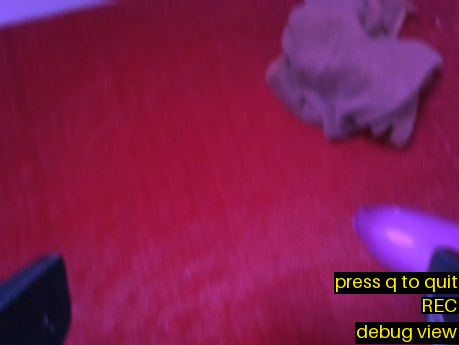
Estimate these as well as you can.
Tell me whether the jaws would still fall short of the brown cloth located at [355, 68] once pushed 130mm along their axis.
Yep.
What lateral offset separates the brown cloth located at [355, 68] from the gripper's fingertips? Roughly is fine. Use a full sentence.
The side-to-side move that centers the gripper on the brown cloth located at [355, 68] is 81mm to the right.
